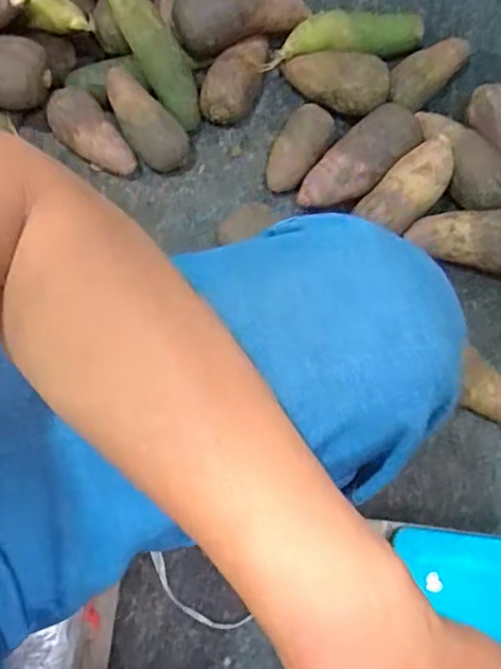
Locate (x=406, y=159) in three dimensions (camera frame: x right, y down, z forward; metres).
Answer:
(0.188, -0.211, 0.754)

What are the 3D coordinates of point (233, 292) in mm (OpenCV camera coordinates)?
(-7, -18, 260)

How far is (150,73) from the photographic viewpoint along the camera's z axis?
78.9 cm

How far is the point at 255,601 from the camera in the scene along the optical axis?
0.679 feet

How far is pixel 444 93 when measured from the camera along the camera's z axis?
34.20 inches

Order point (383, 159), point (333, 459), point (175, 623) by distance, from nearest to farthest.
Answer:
point (333, 459) < point (175, 623) < point (383, 159)

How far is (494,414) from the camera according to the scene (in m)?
0.681

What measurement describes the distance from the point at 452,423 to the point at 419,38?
1.739 feet

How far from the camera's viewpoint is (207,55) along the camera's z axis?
0.858m

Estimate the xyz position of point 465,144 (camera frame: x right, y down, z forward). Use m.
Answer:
(0.264, -0.232, 0.765)

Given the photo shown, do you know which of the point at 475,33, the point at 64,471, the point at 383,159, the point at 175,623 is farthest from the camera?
the point at 475,33

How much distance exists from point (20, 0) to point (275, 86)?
329 millimetres

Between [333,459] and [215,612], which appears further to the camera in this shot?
[215,612]

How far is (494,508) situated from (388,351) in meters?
0.521

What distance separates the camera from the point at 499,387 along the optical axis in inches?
26.59

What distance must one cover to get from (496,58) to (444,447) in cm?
58.2

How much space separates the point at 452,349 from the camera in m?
0.260

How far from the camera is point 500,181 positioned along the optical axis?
76.0cm

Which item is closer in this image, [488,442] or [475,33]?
[488,442]

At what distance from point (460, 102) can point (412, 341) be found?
0.756 meters

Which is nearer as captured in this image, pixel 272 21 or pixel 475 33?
pixel 272 21

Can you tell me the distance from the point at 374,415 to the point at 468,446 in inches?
19.48

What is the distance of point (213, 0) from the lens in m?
0.811
